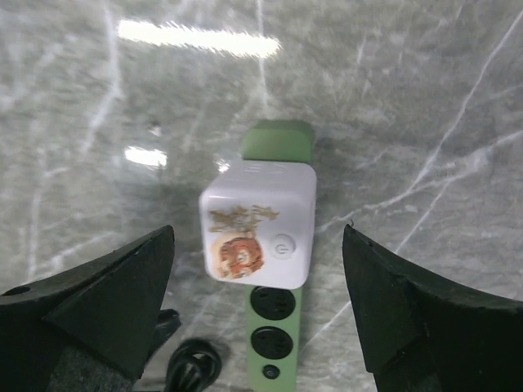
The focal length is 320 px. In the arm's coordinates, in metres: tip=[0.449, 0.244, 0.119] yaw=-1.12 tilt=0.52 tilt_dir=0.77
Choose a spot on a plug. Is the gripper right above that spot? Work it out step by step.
Plug: at (260, 232)
Going straight down, the gripper lands at: (261, 222)
Offset right in the image ~ -0.001 m
Offset up in the image ~ -0.006 m
Image right, in the arm's axes = (cos(yaw), sin(yaw)) = (cos(-1.12), sin(-1.12)) = (0.436, -0.900)
Image up, in the arm's axes = (-sin(yaw), cos(yaw)) = (0.900, 0.436)
Move = offset right * image right + offset up * image up = -0.001 * (0.436, -0.900) + (-0.006) * (0.900, 0.436) = (-0.006, -0.002) m
Target = tip + move = (0.449, 0.244) + (-0.006, -0.002) = (0.443, 0.242) m
Length of the move = sqrt((-0.006)**2 + (-0.002)**2) = 0.006 m
Lined up (within 0.02 m)? 0.006 < 0.02, so yes
